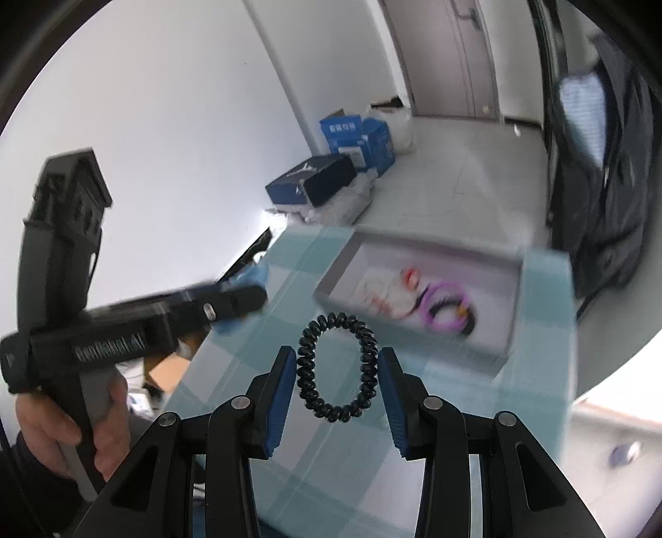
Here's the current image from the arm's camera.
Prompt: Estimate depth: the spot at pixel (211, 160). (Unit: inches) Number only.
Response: 33.7

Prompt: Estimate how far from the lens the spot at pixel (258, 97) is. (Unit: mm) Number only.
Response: 886

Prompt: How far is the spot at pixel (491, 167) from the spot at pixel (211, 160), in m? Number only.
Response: 1.399

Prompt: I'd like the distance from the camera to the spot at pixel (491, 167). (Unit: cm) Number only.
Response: 111.8

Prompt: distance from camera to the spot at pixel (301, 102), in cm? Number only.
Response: 110.3

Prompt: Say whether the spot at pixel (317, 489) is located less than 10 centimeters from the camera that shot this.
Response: no

